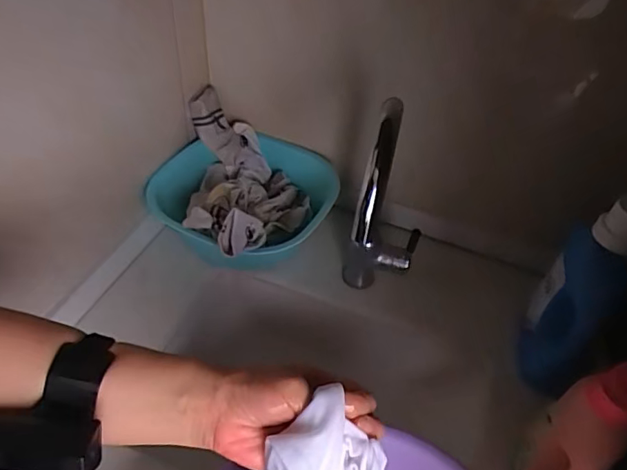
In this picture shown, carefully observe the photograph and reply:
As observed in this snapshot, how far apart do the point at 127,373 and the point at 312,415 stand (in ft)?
0.449

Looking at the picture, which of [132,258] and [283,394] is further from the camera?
[132,258]

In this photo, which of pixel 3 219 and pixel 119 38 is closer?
pixel 3 219

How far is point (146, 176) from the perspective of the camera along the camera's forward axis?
2.546ft

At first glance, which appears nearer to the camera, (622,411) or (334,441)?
(334,441)

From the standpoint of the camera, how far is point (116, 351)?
0.383 meters

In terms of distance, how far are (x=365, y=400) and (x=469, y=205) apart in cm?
99.5

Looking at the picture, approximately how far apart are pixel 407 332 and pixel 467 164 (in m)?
0.635

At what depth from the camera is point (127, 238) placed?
78.4 cm

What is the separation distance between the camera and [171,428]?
0.372 metres

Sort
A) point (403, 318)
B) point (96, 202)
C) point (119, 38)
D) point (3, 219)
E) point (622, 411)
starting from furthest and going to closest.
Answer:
1. point (403, 318)
2. point (96, 202)
3. point (119, 38)
4. point (3, 219)
5. point (622, 411)

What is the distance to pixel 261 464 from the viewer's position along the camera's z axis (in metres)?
0.374

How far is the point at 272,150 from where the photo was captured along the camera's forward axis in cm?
86.7

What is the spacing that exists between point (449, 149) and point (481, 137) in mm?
83

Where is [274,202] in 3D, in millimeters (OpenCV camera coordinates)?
(-62, -51, 812)

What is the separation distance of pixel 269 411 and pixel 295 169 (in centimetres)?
55.2

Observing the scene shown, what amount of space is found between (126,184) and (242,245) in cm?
20.6

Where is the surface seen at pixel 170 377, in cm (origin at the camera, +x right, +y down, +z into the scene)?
(-10.4, 10.4, 37.4)

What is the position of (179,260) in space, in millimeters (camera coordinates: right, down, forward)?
(-212, 41, 818)

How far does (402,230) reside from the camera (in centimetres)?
91.3

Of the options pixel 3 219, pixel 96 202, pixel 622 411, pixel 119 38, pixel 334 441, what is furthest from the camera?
pixel 96 202

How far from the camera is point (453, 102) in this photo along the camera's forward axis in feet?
3.989

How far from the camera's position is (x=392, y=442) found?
52.9cm
